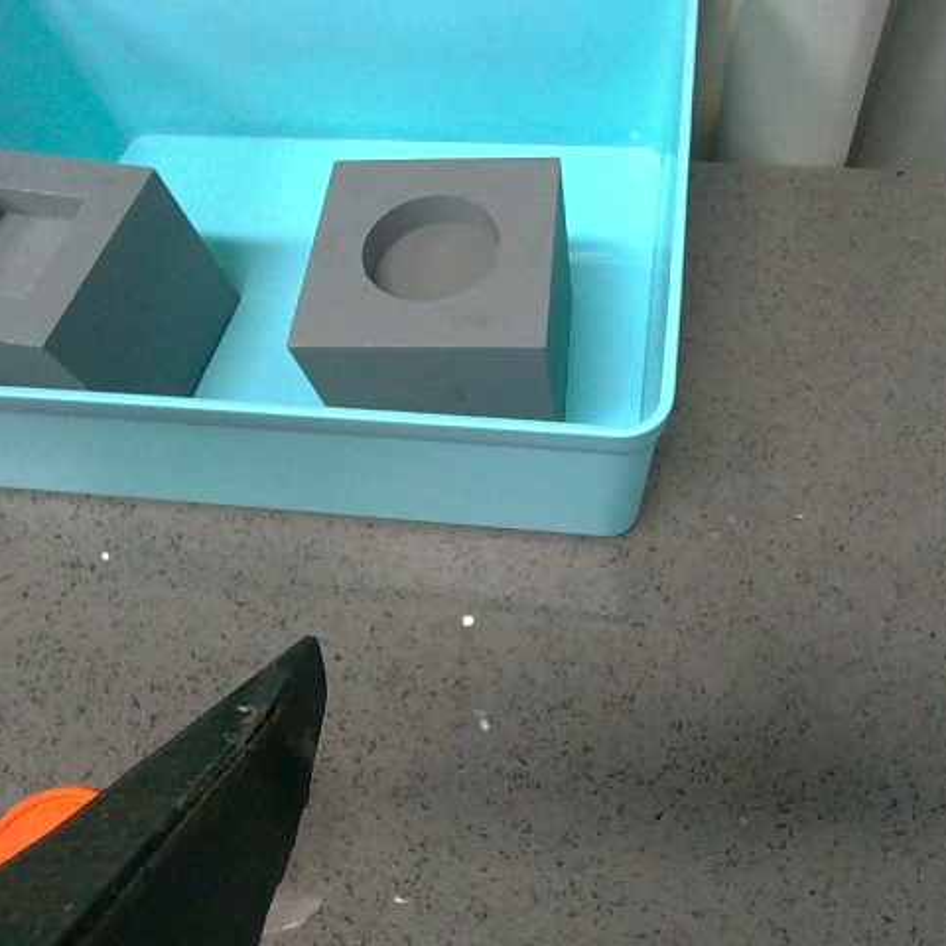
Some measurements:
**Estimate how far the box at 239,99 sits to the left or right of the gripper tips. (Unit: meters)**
0.182 m to the left

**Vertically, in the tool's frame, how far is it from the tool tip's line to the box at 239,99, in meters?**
0.039 m up

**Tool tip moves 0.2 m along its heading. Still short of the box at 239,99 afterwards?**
yep

